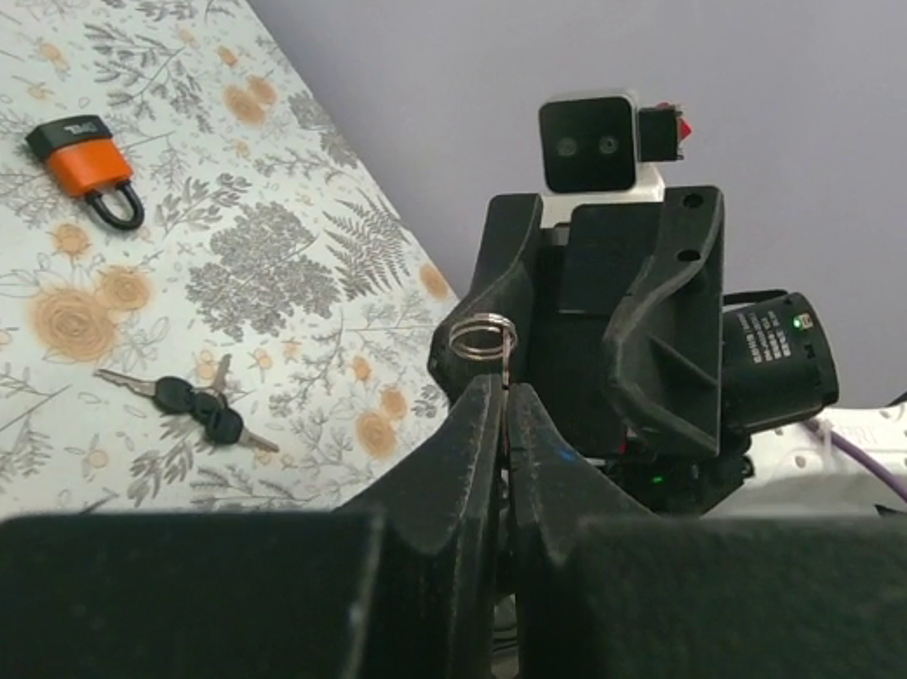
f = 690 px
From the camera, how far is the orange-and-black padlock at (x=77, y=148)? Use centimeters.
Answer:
39.8 cm.
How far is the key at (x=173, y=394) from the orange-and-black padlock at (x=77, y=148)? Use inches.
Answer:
6.2 in.
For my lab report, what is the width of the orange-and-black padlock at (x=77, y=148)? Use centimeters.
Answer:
4.0 cm.
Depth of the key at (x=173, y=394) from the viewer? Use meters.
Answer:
0.391 m.
